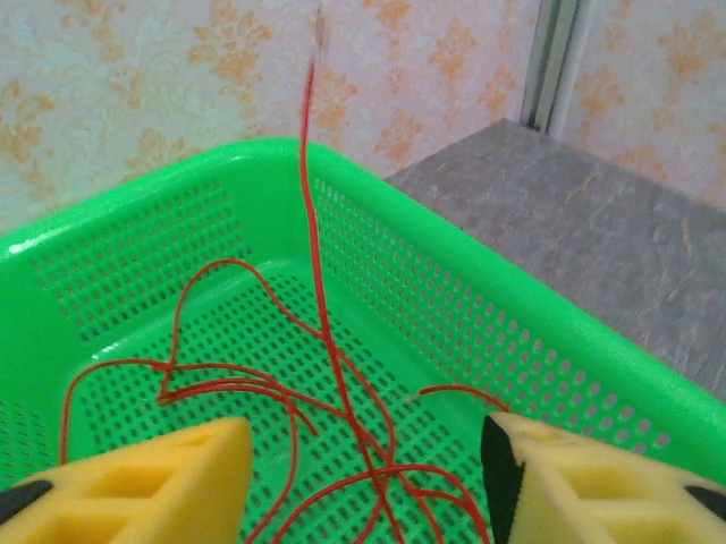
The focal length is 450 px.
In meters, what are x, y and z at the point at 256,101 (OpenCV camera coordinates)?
(-0.074, -0.127, 0.327)

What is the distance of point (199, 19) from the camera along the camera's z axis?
27.5 cm

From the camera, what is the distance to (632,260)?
34.7 centimetres

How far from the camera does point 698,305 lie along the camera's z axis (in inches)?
12.31

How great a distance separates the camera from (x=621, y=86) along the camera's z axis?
458 mm

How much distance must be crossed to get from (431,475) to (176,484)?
0.20 meters

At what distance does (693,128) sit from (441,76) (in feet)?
0.81

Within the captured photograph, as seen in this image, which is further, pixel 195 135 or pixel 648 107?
pixel 648 107

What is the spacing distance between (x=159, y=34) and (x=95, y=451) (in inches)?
9.95

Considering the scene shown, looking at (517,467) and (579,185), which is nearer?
(517,467)

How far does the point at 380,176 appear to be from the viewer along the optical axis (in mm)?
446

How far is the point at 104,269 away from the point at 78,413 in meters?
0.09

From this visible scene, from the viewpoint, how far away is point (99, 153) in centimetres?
28.1

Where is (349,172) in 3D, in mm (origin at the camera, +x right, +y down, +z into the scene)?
(-5, -64, 286)

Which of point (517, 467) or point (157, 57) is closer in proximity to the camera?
point (517, 467)

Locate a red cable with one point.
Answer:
[310, 205]

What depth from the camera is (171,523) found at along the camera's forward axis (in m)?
0.06

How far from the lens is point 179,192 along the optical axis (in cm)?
30.5

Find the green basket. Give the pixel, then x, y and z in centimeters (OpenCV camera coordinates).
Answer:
[454,255], at (5.0, -0.9, 23.1)
